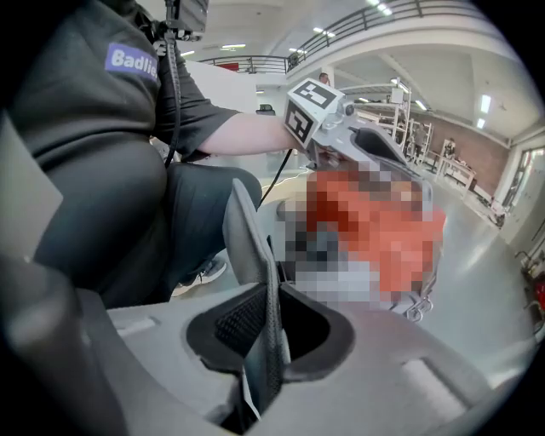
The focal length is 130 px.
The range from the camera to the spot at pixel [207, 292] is 17.8 inches.
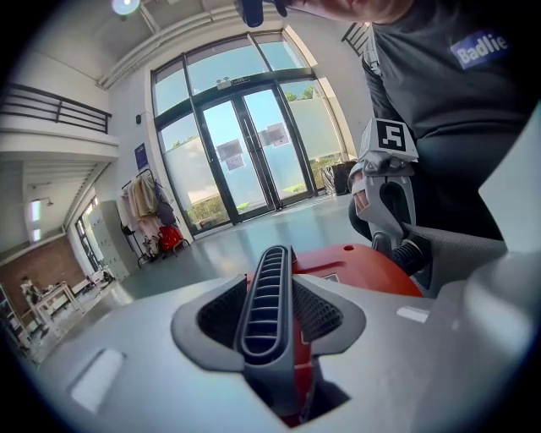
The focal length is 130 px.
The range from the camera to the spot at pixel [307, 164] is 83.6 inches.
